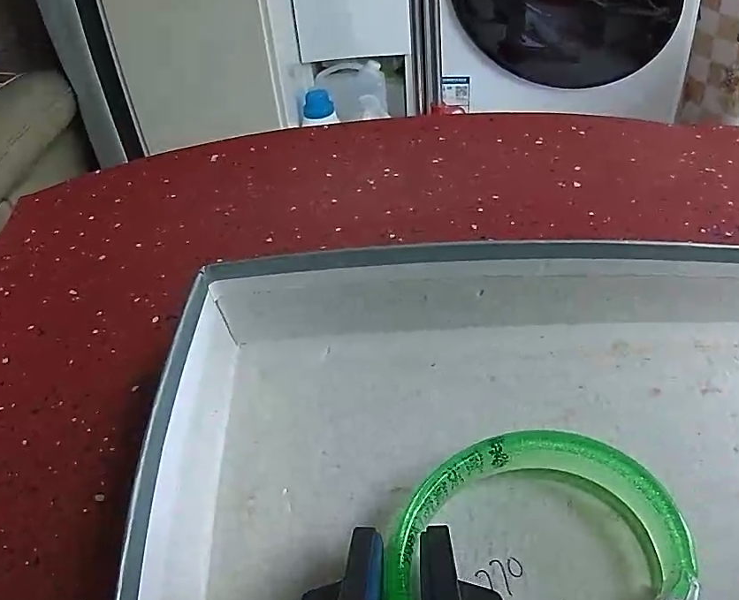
**Compute the depth of point 711,563 in camera coordinates. Round it.**
0.11 metres

**I need to know: is point 140,539 over 0.2 metres from the camera? Return a boolean.**
False

**the camera and point 538,92 less than 0.6 metres apart? Return a boolean.**
False

**distance from point 711,563 to point 571,209? Round it.**
0.16 metres

